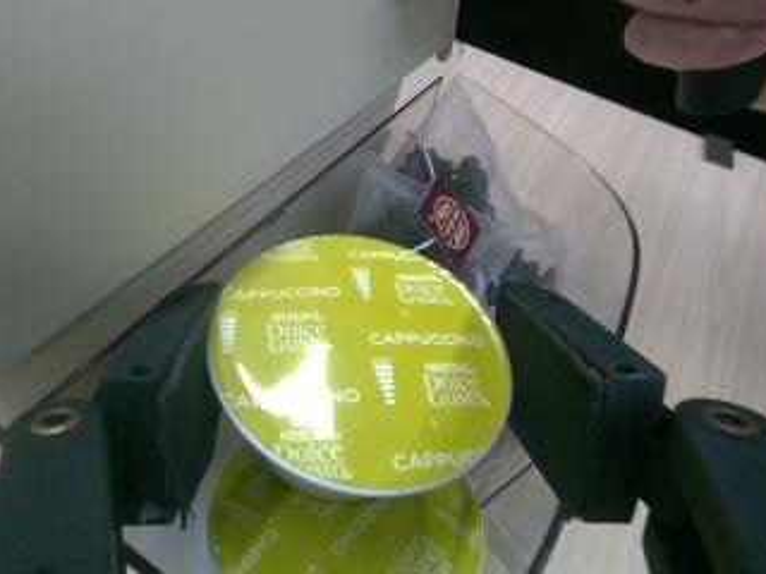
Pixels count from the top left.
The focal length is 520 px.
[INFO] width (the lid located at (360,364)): 4.7 centimeters.
